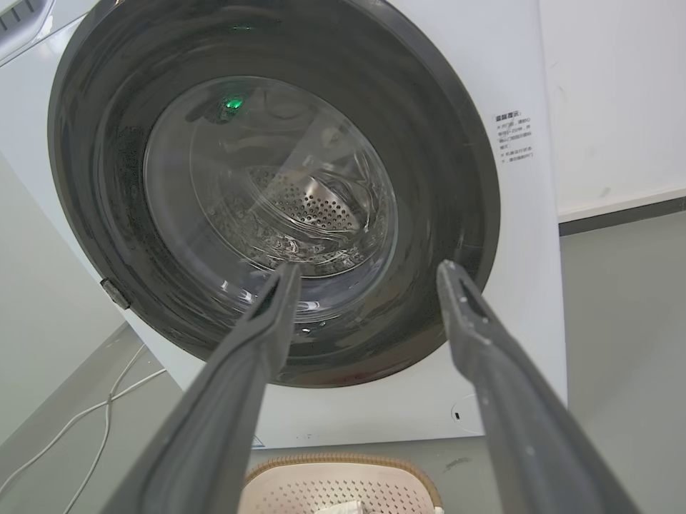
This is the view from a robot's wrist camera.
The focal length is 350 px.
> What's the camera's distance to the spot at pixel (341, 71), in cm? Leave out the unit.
30
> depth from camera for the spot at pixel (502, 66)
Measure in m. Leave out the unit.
0.29
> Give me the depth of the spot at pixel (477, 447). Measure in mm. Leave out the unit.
585
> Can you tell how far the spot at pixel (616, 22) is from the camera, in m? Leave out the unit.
0.70
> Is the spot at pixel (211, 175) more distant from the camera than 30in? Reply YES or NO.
NO.
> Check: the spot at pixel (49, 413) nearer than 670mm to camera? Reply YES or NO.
NO.
